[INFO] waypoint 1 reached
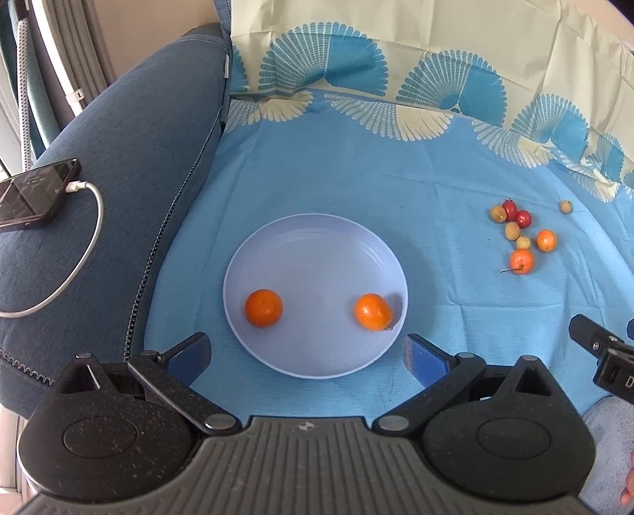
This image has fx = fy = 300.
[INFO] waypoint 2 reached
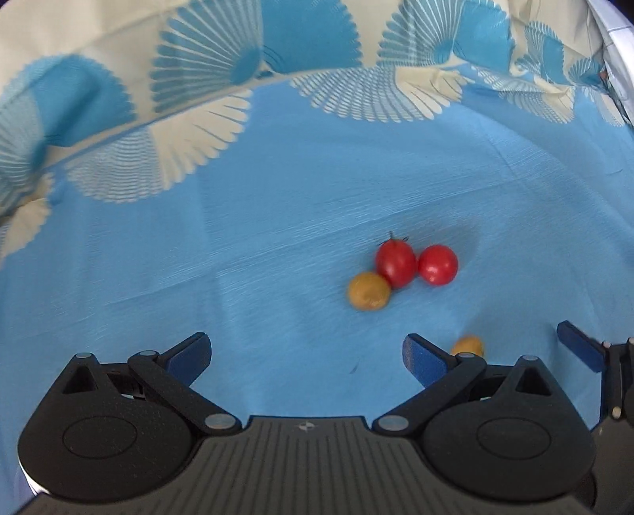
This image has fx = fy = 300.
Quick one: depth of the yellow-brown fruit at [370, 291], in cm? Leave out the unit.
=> 19.1
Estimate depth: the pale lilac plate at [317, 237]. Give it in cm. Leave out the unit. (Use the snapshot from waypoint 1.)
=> 36.1
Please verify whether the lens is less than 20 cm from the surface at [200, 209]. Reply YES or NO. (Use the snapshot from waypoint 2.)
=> NO
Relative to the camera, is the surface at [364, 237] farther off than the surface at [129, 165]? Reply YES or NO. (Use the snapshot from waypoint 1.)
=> YES
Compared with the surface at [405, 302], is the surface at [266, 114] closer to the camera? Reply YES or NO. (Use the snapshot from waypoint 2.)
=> NO
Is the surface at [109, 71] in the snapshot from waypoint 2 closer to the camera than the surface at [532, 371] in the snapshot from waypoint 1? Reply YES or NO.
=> NO
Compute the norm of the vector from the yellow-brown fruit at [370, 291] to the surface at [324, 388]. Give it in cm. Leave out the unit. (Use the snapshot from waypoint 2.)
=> 7.0
